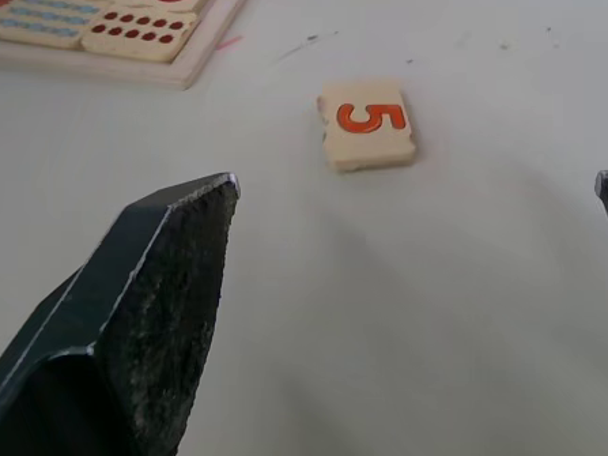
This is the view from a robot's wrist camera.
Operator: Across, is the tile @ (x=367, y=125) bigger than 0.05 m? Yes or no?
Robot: No
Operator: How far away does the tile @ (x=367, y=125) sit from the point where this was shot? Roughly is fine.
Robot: 0.16 m.
